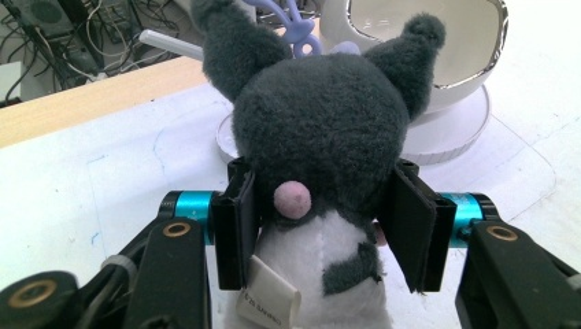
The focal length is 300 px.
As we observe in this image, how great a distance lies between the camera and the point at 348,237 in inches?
3.25

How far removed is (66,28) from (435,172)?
137.2 cm

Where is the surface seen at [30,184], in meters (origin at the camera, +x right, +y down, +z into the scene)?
(-0.197, 0.015, 0.224)

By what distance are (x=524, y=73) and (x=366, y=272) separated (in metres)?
0.34

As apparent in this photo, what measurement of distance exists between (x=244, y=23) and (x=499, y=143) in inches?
10.09

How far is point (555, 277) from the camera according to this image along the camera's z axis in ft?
0.18

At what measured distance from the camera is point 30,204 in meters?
0.21

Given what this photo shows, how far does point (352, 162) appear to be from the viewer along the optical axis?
3.25 inches

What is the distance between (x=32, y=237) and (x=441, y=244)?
0.822 feet

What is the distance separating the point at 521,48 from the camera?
335 mm

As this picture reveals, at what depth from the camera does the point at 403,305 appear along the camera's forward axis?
0.18m

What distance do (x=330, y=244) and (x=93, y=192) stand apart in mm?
211

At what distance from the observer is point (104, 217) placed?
0.21 meters

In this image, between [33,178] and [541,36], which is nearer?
[33,178]

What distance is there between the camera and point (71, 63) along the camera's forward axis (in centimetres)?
117.8

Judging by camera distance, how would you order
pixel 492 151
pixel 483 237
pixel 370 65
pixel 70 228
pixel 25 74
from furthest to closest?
1. pixel 25 74
2. pixel 492 151
3. pixel 70 228
4. pixel 370 65
5. pixel 483 237

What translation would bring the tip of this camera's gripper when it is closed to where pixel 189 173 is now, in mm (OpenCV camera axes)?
(-88, -1, 119)

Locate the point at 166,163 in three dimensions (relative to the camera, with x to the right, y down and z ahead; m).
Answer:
(-0.099, -0.001, 0.237)

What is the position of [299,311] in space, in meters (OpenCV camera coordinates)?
(0.002, 0.038, 0.076)

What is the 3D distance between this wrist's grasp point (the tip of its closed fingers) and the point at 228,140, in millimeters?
138

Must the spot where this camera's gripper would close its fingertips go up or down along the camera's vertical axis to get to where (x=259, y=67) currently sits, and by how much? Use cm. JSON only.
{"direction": "up", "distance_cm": 3.8}

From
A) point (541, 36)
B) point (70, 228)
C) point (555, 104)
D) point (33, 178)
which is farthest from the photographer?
point (541, 36)

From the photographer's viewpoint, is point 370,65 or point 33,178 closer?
point 370,65

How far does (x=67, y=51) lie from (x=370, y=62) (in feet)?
4.73

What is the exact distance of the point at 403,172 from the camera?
89mm

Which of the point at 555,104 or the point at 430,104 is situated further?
the point at 555,104

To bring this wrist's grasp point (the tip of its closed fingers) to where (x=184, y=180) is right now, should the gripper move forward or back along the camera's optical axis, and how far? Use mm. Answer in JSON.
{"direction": "forward", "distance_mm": 115}
